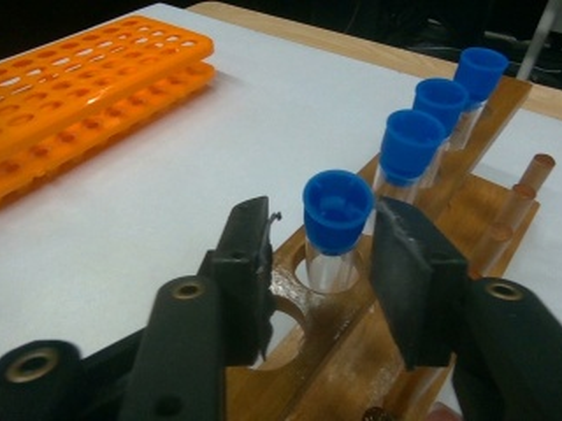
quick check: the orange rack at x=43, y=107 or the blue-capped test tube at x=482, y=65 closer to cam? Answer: The blue-capped test tube.
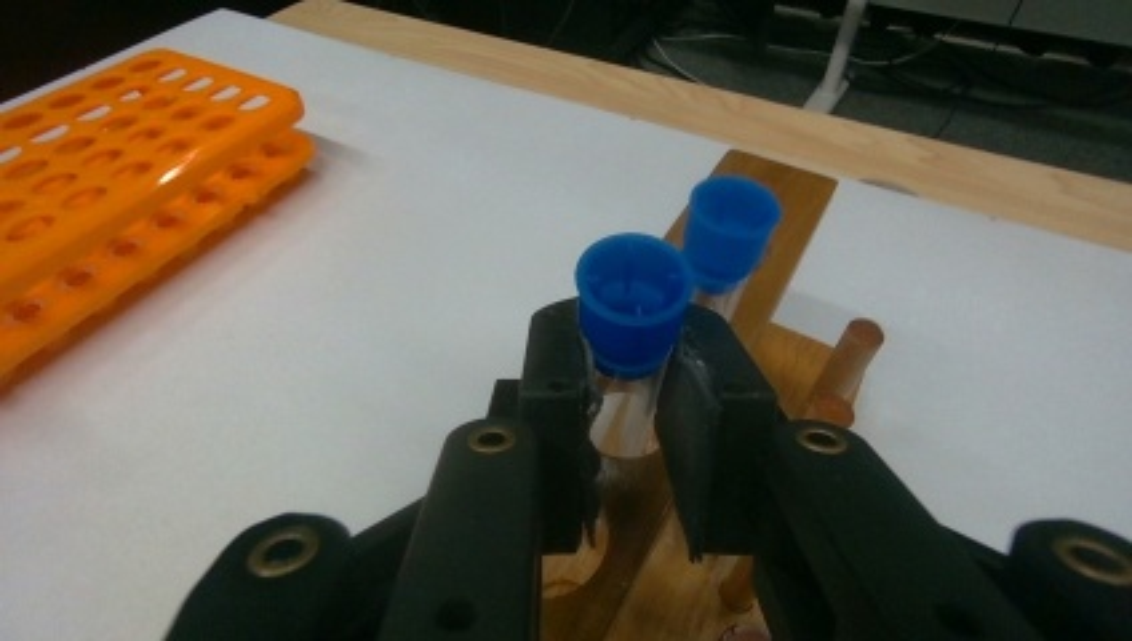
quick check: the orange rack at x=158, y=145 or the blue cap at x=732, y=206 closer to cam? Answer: The blue cap.
